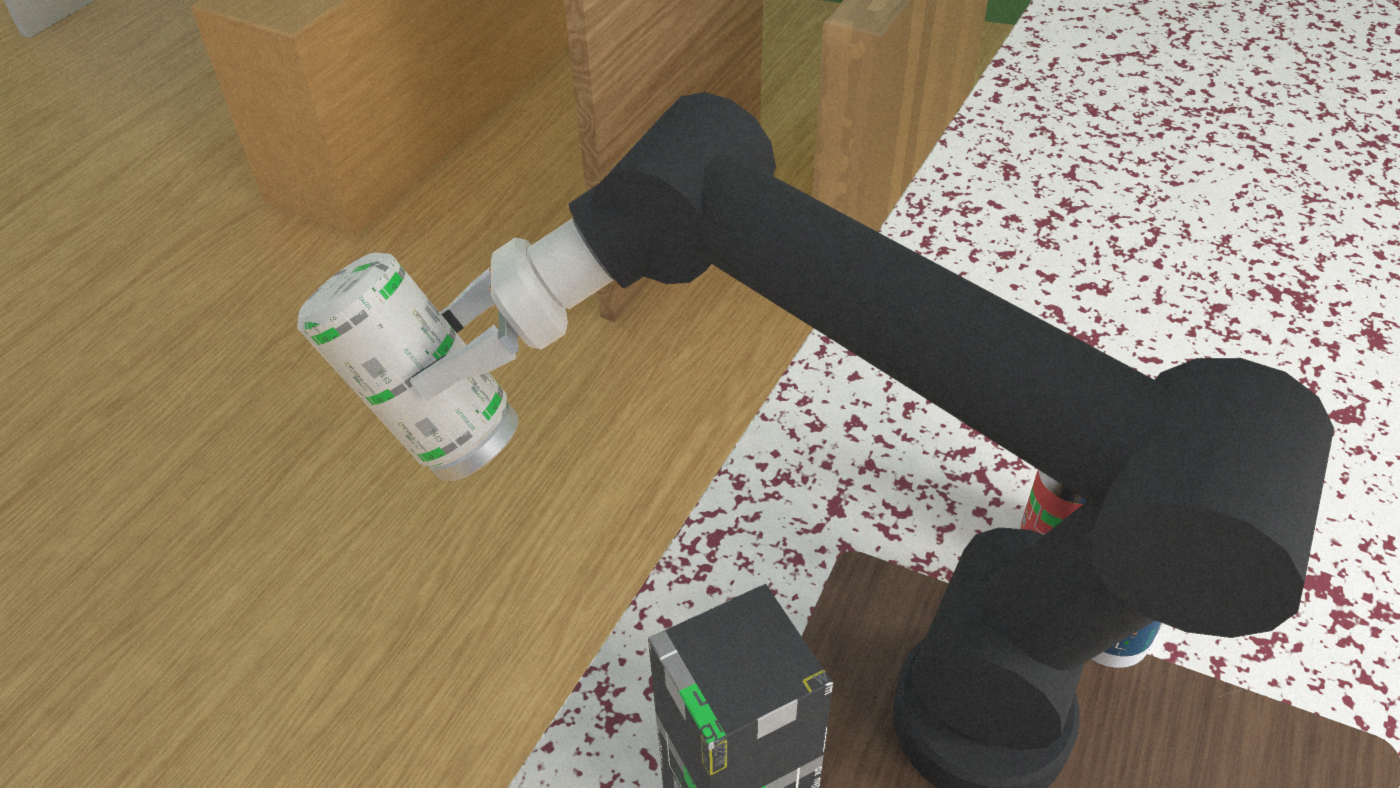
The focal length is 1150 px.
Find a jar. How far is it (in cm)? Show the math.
Position in the image: (394, 347)
Opposite edges: (332, 276), (487, 463)
Size in pixels = sqrt((487 - 332)**2 + (463 - 276)**2) = 243 px
Actual size ~ 16.0 cm
Depth = focal length * actual size / size in pixels = 1150 * 16.0 / 243 = 75.7 cm
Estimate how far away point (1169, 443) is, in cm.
50.8
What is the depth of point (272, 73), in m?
1.953
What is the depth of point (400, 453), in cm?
180.7
